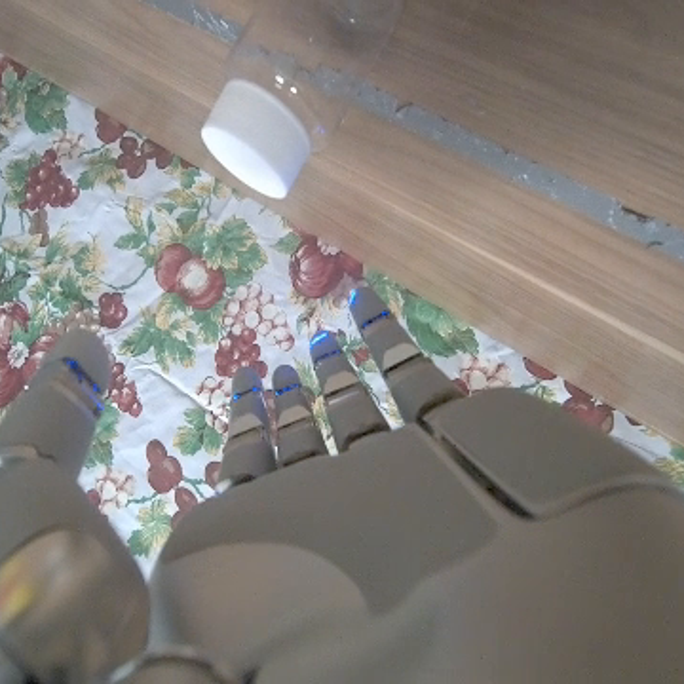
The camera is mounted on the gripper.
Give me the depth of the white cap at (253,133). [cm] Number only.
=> 14.2
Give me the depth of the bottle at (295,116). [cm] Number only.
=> 14.3
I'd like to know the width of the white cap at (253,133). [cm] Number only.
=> 3.5
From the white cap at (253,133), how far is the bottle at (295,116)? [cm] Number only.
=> 1.5
